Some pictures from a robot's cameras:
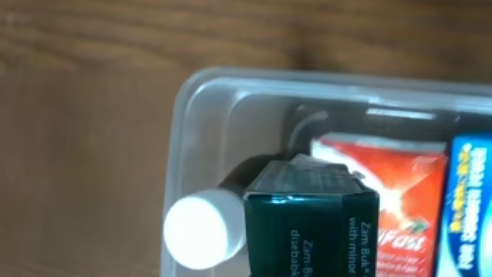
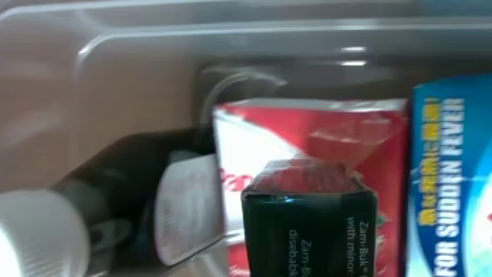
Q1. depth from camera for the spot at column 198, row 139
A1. 7.0 in

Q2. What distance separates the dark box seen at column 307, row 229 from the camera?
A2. 2.9 in

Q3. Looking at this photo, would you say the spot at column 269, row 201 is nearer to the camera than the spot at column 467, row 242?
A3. Yes

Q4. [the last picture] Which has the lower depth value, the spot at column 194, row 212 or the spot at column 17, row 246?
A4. The spot at column 17, row 246

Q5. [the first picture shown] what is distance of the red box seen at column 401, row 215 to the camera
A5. 8.8 in

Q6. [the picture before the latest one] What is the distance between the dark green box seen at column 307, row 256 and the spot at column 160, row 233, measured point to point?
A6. 10.9 in

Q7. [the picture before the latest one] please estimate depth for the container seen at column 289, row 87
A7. 8.2 in

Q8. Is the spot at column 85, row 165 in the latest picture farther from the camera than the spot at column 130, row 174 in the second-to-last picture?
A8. No

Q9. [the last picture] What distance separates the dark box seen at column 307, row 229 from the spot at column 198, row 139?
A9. 4.3 in

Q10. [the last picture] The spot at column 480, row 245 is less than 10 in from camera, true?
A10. Yes

